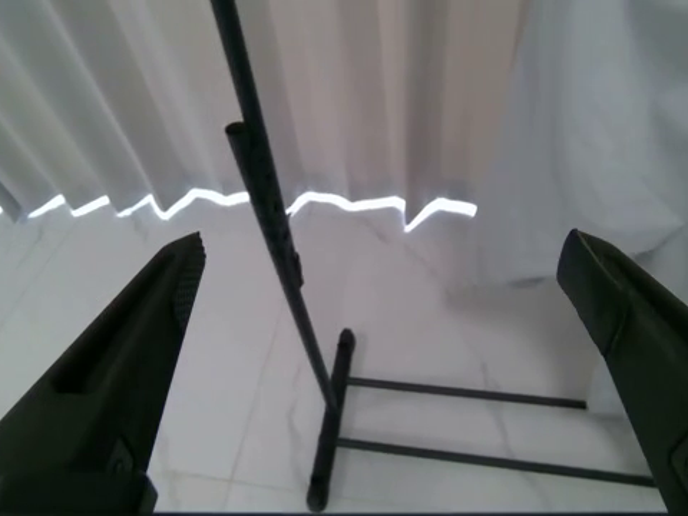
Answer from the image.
(1) the depth at the point at <380, 495>?
a: 1.65 meters
b: 5.56 meters
c: 3.03 meters
d: 0.90 meters
Solution: d
(2) Is the point at <359, 366> more than 2 meters from where the picture was taken?
a: Yes
b: No
Solution: b
(3) Which is nearest the camera out of the point at <109, 177> and the point at <228, 330>?
a: the point at <228, 330>
b: the point at <109, 177>
Solution: a
(4) What's the depth to the point at <301, 149>?
a: 0.75 meters
b: 1.31 meters
Solution: b
(5) Determine the distance from the point at <470, 303> to the point at <109, 177>.
a: 1.13 meters
b: 1.88 meters
c: 0.41 meters
d: 0.68 meters
Solution: a
(6) How far is the point at <442, 228> from where the picture was taken?
a: 1.33 meters
b: 2.25 meters
Solution: a
